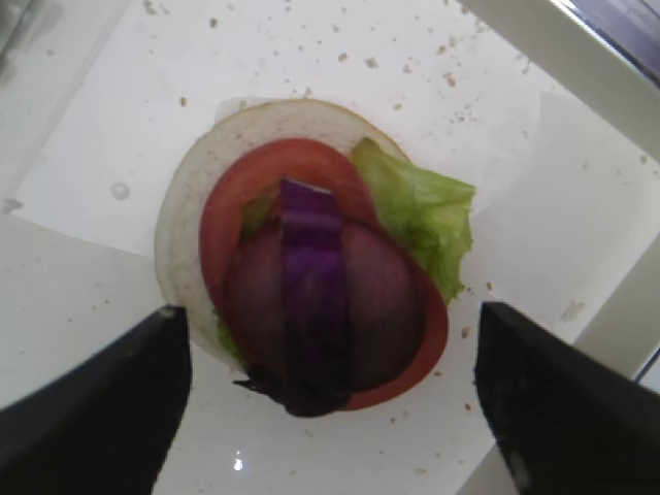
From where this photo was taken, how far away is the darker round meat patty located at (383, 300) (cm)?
13.9
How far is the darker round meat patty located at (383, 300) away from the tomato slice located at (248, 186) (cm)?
5.2
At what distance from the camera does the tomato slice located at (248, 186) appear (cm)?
14.9
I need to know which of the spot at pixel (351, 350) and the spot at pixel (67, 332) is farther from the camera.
spot at pixel (67, 332)
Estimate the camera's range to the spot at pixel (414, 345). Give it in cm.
14.7
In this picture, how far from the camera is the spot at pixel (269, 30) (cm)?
16.4
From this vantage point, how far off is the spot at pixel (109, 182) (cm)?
16.9
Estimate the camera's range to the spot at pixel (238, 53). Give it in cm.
16.5
